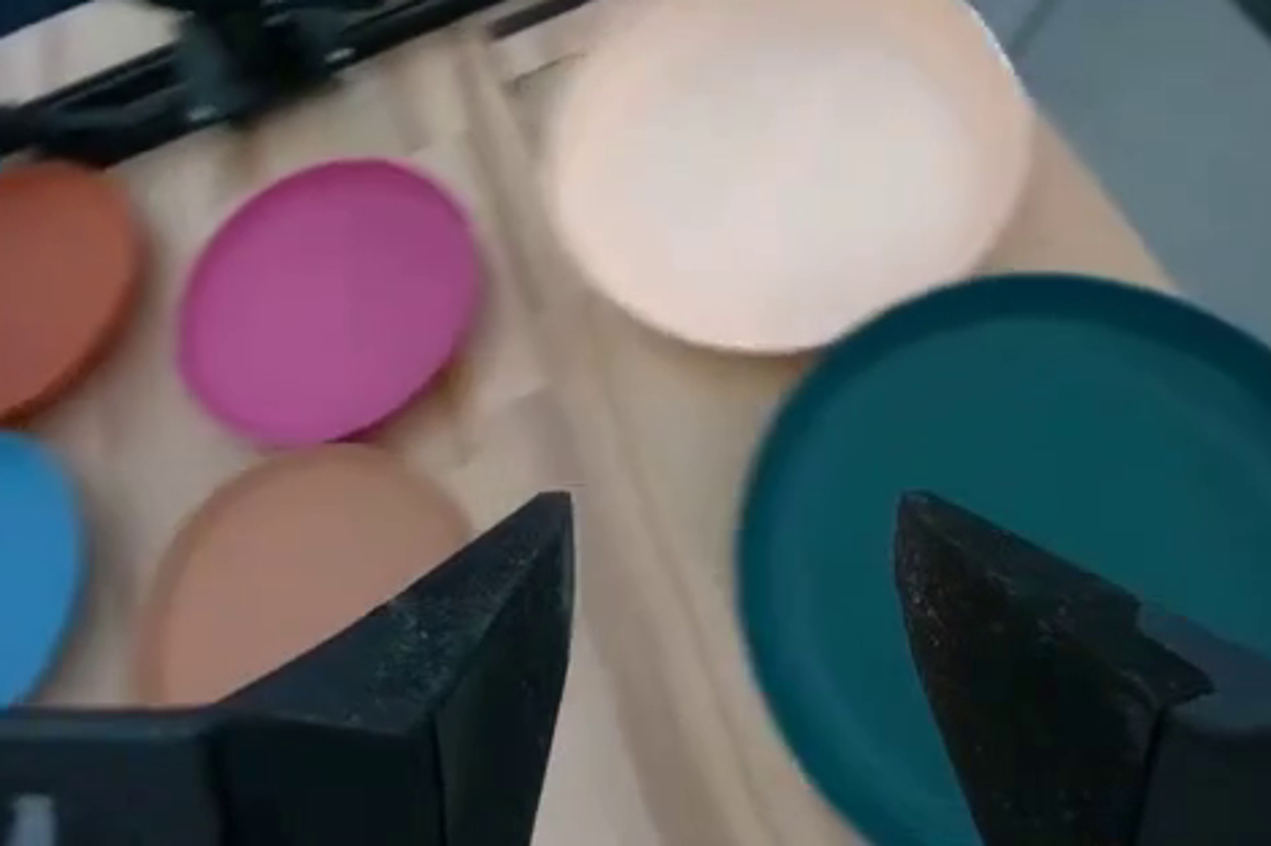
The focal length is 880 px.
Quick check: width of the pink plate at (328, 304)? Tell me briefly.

It's about 0.197 meters across.

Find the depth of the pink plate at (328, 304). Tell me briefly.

Around 0.558 meters.

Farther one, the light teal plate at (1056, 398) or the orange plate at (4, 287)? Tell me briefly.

The orange plate sits farther back.

